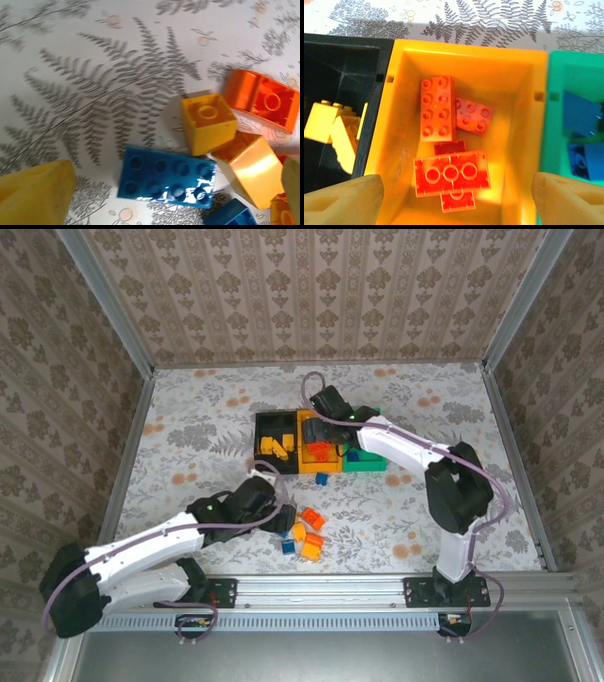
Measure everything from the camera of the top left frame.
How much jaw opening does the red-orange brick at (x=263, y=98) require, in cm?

about 3.4 cm

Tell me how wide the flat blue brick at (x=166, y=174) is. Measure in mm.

about 32 mm

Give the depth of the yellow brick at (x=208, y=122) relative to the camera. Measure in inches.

about 6.1 in

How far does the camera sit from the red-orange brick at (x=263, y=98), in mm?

about 171 mm

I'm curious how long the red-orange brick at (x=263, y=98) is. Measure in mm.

about 61 mm

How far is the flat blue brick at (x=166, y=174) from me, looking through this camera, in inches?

about 5.9 in

